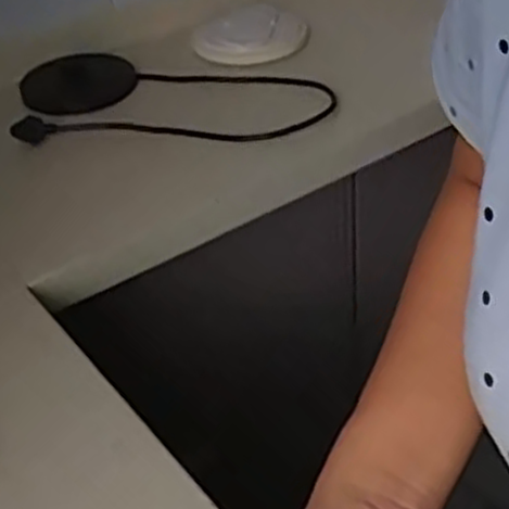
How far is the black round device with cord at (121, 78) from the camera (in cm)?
100.6
